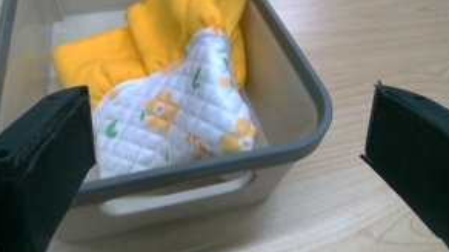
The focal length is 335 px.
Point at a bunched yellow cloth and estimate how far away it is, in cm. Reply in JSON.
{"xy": [177, 29], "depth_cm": 25.3}
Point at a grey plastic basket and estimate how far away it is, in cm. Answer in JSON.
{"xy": [300, 86], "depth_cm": 22.2}
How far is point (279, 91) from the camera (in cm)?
24.9
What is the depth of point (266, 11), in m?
0.26
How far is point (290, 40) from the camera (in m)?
0.23
